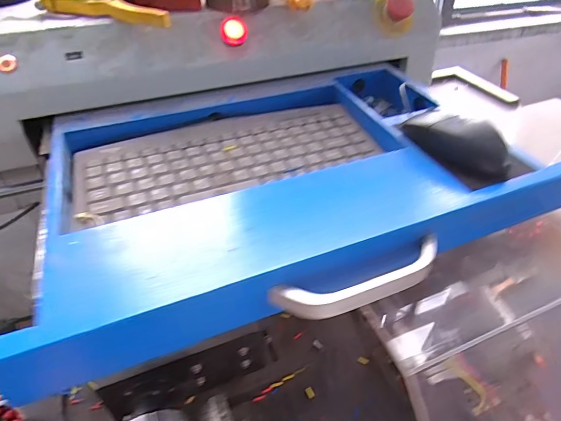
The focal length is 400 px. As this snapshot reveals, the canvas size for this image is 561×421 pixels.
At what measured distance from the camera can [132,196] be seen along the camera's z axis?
0.381 meters

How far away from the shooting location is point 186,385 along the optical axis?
0.527 m

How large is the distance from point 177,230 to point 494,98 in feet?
1.690

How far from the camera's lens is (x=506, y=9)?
1420mm

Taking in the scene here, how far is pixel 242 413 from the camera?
0.549 m

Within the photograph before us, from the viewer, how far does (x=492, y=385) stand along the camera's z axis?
19.98 inches

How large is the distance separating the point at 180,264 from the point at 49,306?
0.090 metres

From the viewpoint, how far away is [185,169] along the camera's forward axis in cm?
40.6

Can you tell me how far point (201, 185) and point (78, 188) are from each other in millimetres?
111

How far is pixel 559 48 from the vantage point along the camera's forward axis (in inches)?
57.49

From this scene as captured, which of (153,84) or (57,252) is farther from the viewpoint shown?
(153,84)

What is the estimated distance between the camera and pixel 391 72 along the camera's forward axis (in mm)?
539

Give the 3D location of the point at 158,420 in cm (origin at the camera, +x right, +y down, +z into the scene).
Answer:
(-13.1, 23.0, 45.6)

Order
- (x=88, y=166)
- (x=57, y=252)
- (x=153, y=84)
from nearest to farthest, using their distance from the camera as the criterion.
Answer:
(x=57, y=252) → (x=88, y=166) → (x=153, y=84)

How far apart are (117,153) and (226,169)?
0.115m

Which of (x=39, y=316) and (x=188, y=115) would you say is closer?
(x=39, y=316)

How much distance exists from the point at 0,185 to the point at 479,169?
0.568 meters

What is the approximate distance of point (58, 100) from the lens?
453 mm

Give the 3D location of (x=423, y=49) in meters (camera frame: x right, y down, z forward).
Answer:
(0.206, -0.230, 0.562)

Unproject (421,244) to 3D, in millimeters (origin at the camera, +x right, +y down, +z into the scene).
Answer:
(114, 27, 310)

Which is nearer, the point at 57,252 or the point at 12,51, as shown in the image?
the point at 57,252

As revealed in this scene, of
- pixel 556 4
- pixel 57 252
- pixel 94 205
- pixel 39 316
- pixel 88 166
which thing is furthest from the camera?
pixel 556 4

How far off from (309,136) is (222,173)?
0.111m
